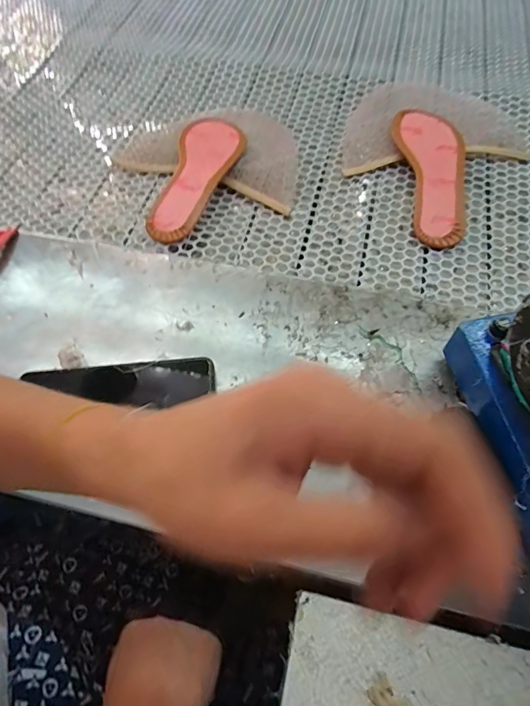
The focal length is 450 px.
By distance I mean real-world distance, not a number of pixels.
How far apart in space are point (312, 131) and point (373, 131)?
0.257 ft

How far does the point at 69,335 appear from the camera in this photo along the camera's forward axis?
0.41 m

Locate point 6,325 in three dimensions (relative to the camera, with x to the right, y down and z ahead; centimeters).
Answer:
(-24.2, -2.6, 42.5)

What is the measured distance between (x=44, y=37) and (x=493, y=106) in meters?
0.70

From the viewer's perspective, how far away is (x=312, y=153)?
0.58 metres

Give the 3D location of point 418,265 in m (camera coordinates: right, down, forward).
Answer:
(0.162, -0.092, 0.479)

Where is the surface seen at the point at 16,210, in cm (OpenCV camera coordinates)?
(-29.1, -16.7, 53.1)

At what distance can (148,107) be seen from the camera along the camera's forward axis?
64.0cm

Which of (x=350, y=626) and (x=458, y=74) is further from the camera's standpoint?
(x=458, y=74)

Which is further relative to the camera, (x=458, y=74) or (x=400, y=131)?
(x=458, y=74)

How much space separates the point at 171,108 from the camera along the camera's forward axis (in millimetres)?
637

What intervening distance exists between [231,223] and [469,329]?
283 mm

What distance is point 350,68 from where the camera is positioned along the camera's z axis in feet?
2.17

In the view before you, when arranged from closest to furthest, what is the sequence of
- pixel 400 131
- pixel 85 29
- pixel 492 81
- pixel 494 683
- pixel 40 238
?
1. pixel 494 683
2. pixel 40 238
3. pixel 400 131
4. pixel 492 81
5. pixel 85 29

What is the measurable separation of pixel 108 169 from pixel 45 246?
6.66 inches

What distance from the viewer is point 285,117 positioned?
0.62 metres

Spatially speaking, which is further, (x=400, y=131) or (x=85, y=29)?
(x=85, y=29)

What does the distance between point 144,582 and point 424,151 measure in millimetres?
577

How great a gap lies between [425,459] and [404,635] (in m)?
0.23

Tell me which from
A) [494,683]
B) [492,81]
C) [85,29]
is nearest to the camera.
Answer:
[494,683]

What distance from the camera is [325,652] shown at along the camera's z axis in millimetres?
295

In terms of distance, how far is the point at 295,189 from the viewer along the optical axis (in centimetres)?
54.2

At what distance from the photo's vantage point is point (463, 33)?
727mm
